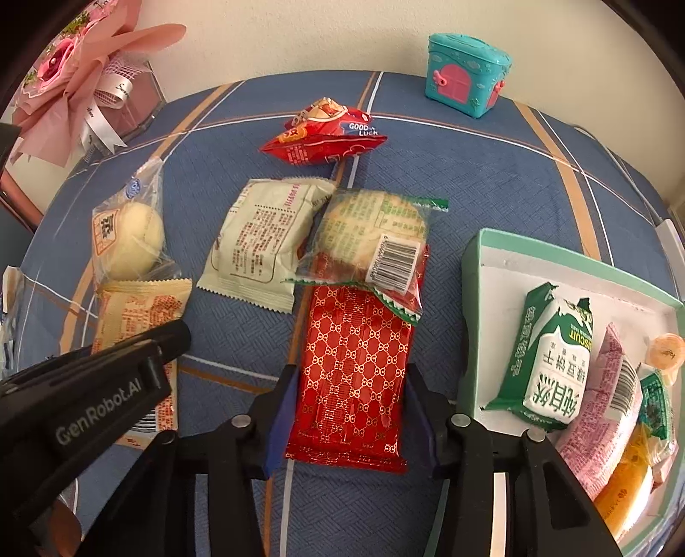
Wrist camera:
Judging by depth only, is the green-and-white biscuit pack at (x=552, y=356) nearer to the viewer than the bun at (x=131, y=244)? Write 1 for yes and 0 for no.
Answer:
1
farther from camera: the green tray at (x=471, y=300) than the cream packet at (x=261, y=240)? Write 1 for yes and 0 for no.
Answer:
0
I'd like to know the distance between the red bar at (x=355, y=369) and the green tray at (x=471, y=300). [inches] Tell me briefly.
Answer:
Estimated: 2.4 in.
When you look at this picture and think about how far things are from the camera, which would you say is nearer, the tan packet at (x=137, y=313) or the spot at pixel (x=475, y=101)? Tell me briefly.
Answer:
The tan packet at (x=137, y=313), it seems.
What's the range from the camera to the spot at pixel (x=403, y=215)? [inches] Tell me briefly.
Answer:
Roughly 4.9 in.
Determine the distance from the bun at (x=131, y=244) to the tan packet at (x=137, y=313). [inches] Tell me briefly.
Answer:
Somewhere around 1.6 in.
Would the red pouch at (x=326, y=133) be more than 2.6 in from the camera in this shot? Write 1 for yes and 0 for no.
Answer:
1
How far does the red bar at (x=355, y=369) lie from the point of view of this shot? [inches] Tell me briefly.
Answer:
4.2 in.
